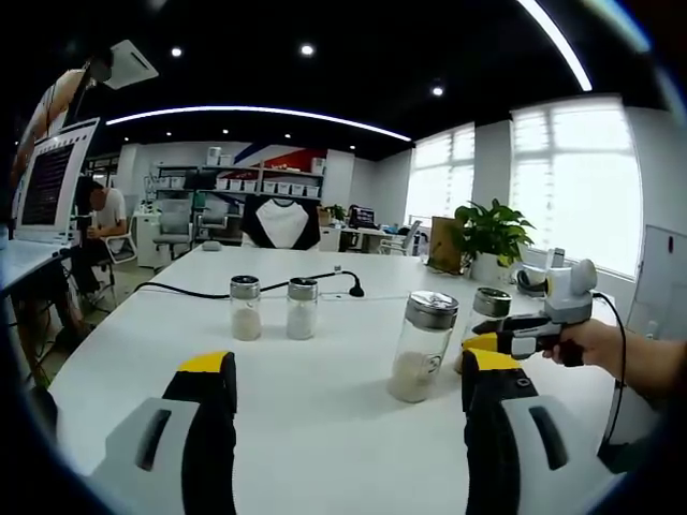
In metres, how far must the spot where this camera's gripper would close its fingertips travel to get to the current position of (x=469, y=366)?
0.070

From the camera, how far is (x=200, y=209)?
3026 millimetres

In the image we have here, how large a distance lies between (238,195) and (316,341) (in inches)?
197.34

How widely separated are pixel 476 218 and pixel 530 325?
2.332 feet

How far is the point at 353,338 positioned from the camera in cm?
34.6

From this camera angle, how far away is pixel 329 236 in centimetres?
286.1

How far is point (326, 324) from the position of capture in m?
0.381

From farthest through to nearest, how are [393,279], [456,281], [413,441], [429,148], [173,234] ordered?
[429,148] > [173,234] > [456,281] > [393,279] > [413,441]

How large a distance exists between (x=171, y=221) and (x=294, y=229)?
2431mm

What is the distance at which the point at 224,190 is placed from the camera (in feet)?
13.903

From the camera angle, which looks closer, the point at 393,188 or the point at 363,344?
the point at 363,344

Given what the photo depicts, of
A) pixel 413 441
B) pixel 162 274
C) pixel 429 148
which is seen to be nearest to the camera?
pixel 413 441

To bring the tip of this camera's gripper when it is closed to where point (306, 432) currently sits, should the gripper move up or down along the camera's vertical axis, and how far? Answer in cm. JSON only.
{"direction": "down", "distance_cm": 11.1}

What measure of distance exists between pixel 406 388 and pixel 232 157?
548.9cm

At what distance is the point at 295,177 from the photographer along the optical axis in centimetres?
479.9

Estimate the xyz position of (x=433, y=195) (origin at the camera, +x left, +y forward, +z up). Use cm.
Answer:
(-138.8, 357.2, 100.7)

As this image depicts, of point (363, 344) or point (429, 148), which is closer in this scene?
point (363, 344)

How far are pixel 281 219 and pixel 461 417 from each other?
121.5 centimetres

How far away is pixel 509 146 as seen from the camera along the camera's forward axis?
2.021m

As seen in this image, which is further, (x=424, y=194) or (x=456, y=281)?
(x=424, y=194)

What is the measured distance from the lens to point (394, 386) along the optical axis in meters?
0.217

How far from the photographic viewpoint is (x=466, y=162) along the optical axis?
281.4 centimetres

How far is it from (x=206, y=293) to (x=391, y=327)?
38.6 cm

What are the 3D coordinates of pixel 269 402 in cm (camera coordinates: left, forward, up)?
(8.3, 18.4, -15.1)

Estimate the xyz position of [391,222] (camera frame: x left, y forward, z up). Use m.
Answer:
(-0.862, 4.804, 0.703)

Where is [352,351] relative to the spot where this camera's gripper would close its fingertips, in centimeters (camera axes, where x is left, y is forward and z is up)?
(-0.4, 18.4, -8.9)

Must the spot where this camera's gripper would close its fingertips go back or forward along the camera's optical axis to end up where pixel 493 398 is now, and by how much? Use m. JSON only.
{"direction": "back", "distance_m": 0.064}
